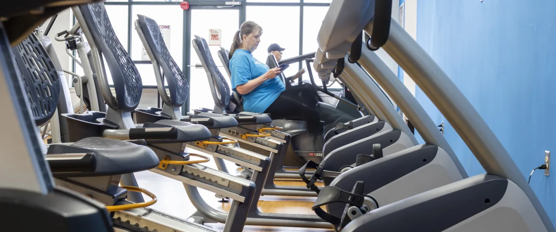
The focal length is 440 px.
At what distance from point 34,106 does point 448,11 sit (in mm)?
3196

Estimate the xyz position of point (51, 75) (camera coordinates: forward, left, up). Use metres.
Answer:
(1.15, 0.59, 0.10)

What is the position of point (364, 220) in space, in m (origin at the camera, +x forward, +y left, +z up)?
(0.97, -0.19, -0.23)

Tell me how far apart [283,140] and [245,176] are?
1.76 ft

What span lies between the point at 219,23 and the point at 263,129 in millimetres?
5589

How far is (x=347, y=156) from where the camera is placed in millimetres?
2146

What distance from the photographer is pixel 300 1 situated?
793 centimetres

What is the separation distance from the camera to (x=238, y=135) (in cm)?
278

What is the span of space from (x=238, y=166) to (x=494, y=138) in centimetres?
345

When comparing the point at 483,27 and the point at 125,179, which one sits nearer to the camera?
the point at 125,179

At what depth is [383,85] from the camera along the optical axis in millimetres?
1390

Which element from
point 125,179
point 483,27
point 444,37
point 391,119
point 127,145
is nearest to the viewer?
point 127,145

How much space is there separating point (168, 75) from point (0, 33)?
1797 millimetres

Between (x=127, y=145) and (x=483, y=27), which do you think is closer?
(x=127, y=145)

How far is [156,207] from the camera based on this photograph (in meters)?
2.42

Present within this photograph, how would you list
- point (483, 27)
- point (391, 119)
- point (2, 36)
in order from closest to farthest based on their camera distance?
1. point (2, 36)
2. point (391, 119)
3. point (483, 27)

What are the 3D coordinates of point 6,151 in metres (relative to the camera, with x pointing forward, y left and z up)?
(0.36, 0.22, -0.03)

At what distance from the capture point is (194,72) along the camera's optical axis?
8305mm

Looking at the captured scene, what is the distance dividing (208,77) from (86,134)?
5.78 feet

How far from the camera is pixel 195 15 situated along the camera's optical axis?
8281 mm

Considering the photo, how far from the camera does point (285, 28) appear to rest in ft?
26.5

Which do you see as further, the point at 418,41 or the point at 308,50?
the point at 308,50

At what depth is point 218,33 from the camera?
8.24 meters
